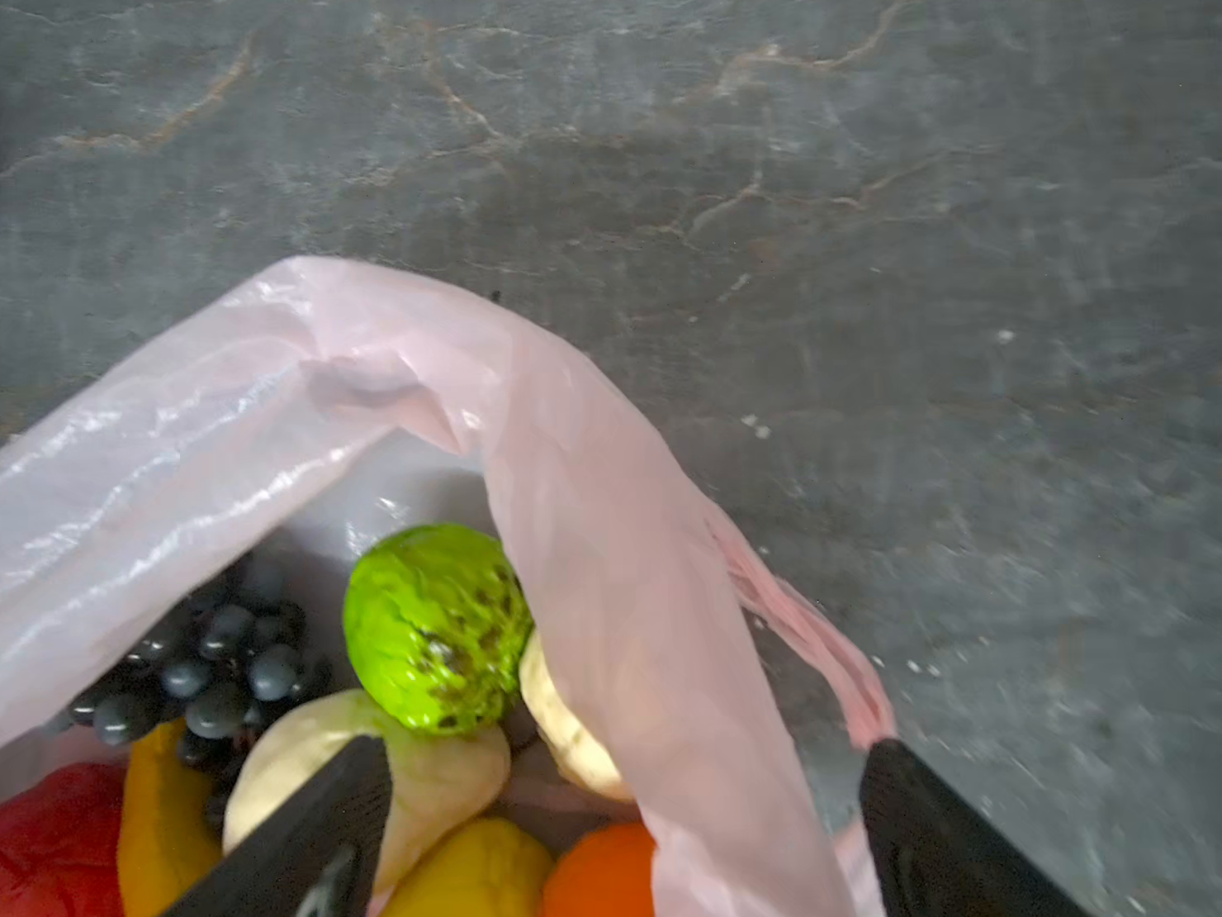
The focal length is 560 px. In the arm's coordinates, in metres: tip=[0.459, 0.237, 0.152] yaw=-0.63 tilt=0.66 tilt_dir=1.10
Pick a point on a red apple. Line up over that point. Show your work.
Red apple: pixel (21, 881)
Going straight down, the gripper lands at: (664, 640)
Error right in the picture ≈ -0.220 m
Error up in the picture ≈ -0.070 m
Picture right, in the arm's axes = (cos(yaw), sin(yaw)) = (cos(-0.63), sin(-0.63)) = (0.808, -0.589)
Picture up, in the arm's axes = (-sin(yaw), cos(yaw)) = (0.589, 0.808)
Move = error right × picture right + error up × picture up = -0.220 × (0.808, -0.589) + (-0.070) × (0.589, 0.808) = (-0.219, 0.073) m
Target = tip + move = (0.459, 0.237) + (-0.219, 0.073) = (0.240, 0.310) m
Distance to move = √((-0.219)² + 0.073²) = 0.231 m
Lined up already (within 0.02 m)? 0.231 ≥ 0.02, so no
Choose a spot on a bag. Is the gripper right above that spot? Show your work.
Bag: pixel (224, 453)
Going straight down, the gripper lands at: (664, 640)
Error right in the picture ≈ -0.112 m
Error up in the picture ≈ 0.058 m
Picture right, in the arm's axes = (cos(yaw), sin(yaw)) = (cos(-0.63), sin(-0.63)) = (0.808, -0.589)
Picture up, in the arm's axes = (-sin(yaw), cos(yaw)) = (0.589, 0.808)
Move = error right × picture right + error up × picture up = -0.112 × (0.808, -0.589) + 0.058 × (0.589, 0.808) = (-0.056, 0.113) m
Target = tip + move = (0.459, 0.237) + (-0.056, 0.113) = (0.403, 0.350) m
Distance to move = √((-0.056)² + 0.113²) = 0.126 m
Lined up (within 0.02 m)? 0.126 ≥ 0.02, so no
